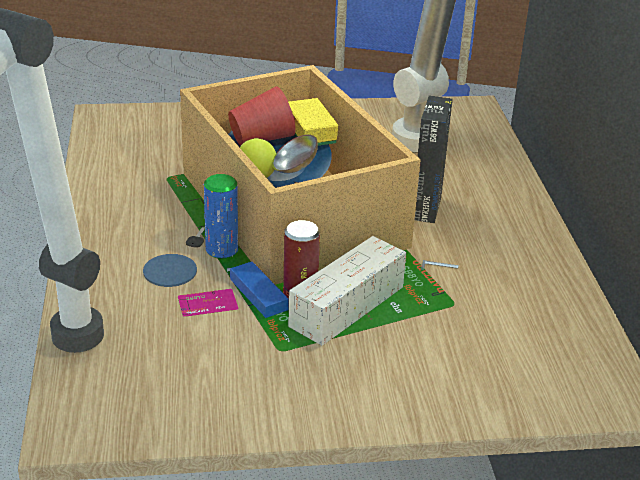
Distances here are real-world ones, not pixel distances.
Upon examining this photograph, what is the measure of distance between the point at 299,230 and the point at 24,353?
5.057 ft

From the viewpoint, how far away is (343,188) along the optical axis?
166.4 cm

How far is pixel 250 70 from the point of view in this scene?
4402 mm

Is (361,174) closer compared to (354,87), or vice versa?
(361,174)

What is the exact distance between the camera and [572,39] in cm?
195.4

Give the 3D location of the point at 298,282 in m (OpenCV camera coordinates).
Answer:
(-0.032, 0.064, 1.617)

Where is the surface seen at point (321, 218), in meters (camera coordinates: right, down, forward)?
(0.002, -0.033, 1.675)

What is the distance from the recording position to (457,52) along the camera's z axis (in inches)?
128.31

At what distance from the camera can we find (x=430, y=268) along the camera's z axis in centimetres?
175.4

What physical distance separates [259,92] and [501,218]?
0.488 meters

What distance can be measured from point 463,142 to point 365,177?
1.632ft

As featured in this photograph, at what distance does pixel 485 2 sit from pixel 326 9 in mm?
631

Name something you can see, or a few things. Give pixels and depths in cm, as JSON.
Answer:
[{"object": "bowl", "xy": [295, 154], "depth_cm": 180.8}, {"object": "coaster", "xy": [170, 270], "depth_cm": 171.8}]

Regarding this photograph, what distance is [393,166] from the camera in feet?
5.536

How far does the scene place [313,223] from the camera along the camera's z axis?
1.607 m

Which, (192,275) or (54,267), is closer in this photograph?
(54,267)

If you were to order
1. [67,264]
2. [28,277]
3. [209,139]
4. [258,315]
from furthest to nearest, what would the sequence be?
[28,277] → [209,139] → [258,315] → [67,264]

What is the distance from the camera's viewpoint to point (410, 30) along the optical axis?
10.658 feet
